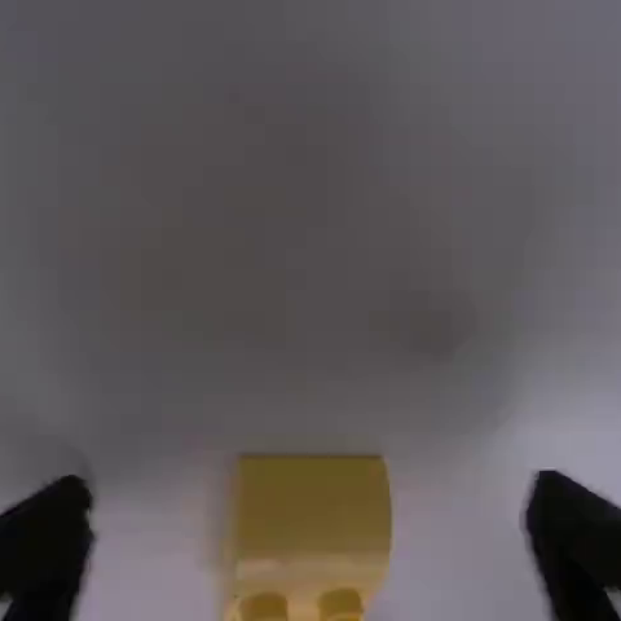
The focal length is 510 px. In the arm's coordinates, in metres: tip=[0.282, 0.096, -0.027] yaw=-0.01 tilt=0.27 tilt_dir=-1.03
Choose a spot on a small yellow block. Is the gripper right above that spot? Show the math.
Small yellow block: pixel (309, 524)
Spot straight below the gripper: (305, 461)
Offset right in the image ≈ -0.001 m
Offset up in the image ≈ -0.009 m
Image right, in the arm's axes = (cos(yaw), sin(yaw)) = (cos(-0.01), sin(-0.01)) = (1.000, -0.010)
Image up, in the arm's axes = (-sin(yaw), cos(yaw)) = (0.010, 1.000)
Move = offset right × image right + offset up × image up = -0.001 × (1.000, -0.010) + (-0.009) × (0.010, 1.000) = (-0.001, -0.009) m
Target = tip + move = (0.282, 0.096) + (-0.001, -0.009) = (0.281, 0.087) m
Length of the move = √((-0.001)² + (-0.009)²) = 0.009 m
Lined up (within 0.02 m)? 0.009 < 0.02, so yes
